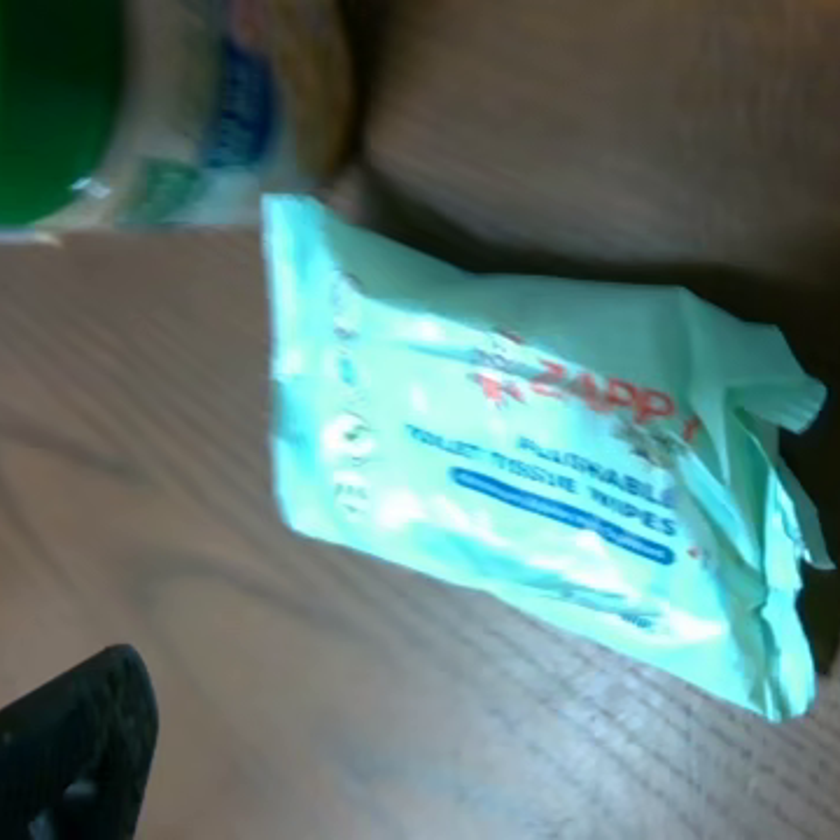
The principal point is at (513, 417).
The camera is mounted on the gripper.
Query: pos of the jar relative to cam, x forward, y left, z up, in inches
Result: (4.5, 2.9, 1.8)
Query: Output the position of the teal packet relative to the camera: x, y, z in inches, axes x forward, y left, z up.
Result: (5.5, -0.1, 0.0)
